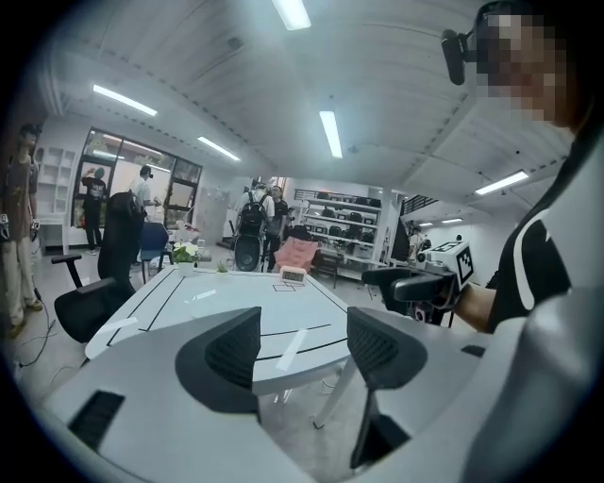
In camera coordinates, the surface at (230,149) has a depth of 3.15 m.
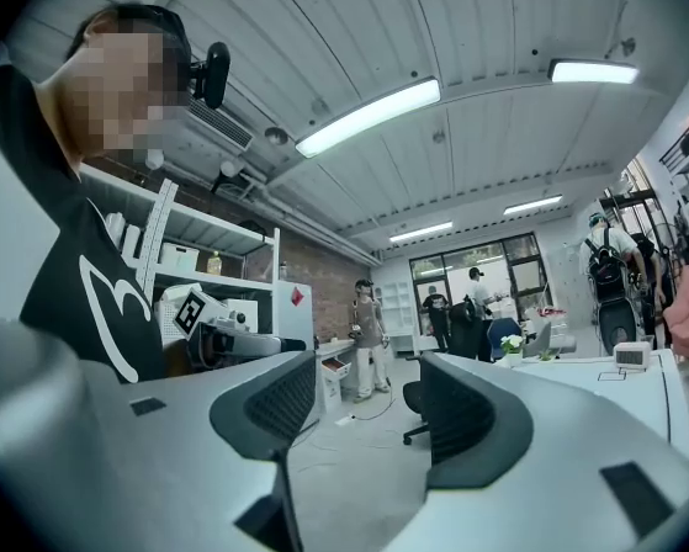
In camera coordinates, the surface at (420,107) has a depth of 1.05 m.
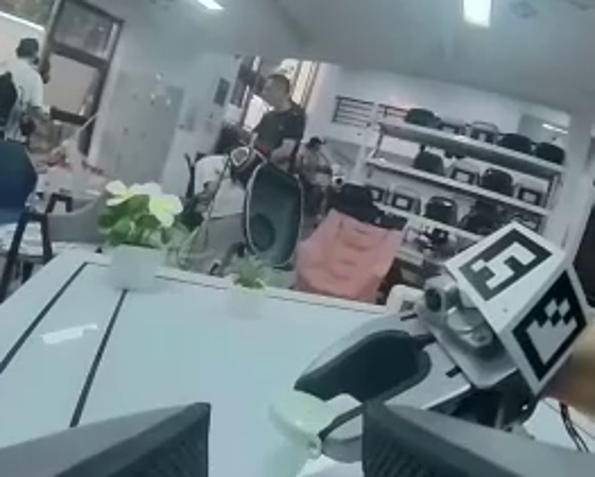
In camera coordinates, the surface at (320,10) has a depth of 3.32 m.
